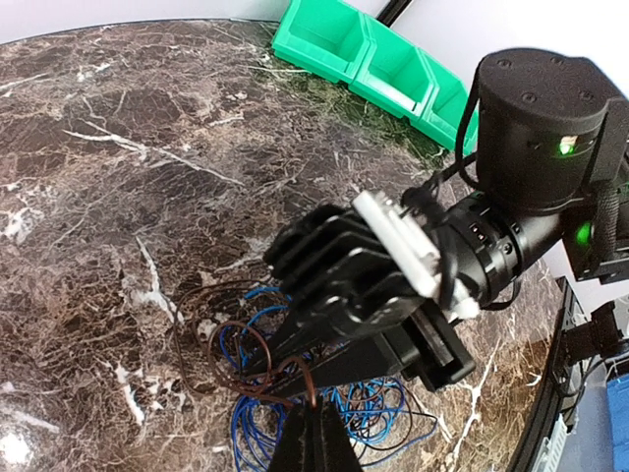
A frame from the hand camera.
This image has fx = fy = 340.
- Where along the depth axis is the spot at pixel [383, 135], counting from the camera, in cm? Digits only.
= 45.2
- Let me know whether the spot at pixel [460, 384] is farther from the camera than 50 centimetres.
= nope
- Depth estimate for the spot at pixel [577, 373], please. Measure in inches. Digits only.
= 17.4
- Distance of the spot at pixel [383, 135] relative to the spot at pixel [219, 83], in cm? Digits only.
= 23.5
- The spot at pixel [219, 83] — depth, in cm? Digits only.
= 34.3
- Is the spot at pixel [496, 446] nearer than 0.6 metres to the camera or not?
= yep
